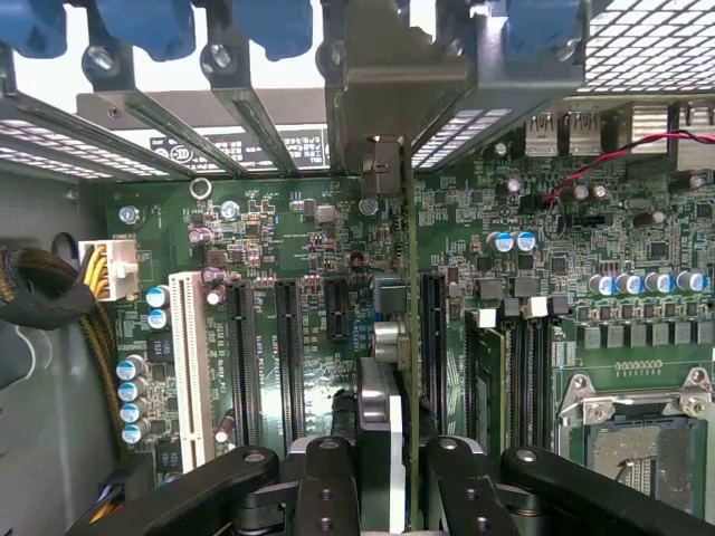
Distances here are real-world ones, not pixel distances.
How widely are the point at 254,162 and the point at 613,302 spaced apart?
0.541 ft

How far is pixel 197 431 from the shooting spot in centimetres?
17.8

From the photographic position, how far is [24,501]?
14.1cm

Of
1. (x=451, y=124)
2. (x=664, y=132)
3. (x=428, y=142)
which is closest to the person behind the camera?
(x=451, y=124)

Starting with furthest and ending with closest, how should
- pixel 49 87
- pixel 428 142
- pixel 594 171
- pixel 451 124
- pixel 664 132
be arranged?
pixel 594 171
pixel 664 132
pixel 428 142
pixel 451 124
pixel 49 87

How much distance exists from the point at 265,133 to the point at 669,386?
0.680 feet

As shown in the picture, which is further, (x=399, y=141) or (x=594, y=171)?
(x=594, y=171)

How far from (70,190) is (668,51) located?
20.4 cm

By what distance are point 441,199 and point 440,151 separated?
48mm

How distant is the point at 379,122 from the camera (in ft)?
0.343

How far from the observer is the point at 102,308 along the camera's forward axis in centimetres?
17.6

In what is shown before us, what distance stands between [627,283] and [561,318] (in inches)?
1.24

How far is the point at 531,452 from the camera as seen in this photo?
0.338ft

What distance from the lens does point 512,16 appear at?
6.9cm

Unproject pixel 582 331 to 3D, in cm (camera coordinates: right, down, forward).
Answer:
(10.1, 2.6, 19.5)

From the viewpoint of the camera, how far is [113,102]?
0.083 meters

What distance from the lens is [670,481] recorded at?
0.202 m

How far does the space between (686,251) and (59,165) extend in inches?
9.87

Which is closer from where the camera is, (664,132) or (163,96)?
(163,96)

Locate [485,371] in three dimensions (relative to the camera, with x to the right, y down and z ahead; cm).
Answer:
(5.2, 4.0, 17.9)

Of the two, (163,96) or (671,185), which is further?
(671,185)

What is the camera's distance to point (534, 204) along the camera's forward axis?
0.618 ft

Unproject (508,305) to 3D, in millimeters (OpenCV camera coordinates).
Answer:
(61, 13, 175)
